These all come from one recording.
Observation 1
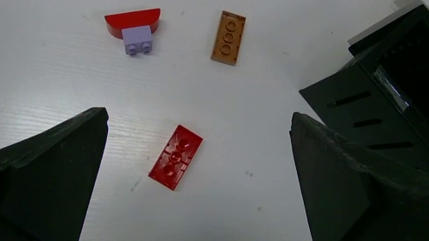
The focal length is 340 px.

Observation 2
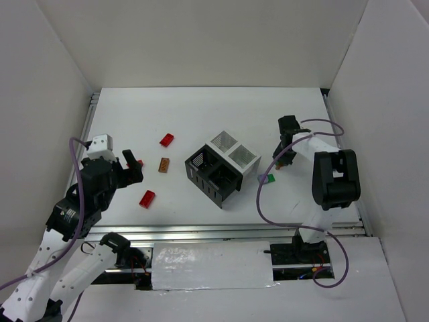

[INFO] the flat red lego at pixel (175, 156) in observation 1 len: 6.3 centimetres.
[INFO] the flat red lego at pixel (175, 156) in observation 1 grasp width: 3.1 centimetres.
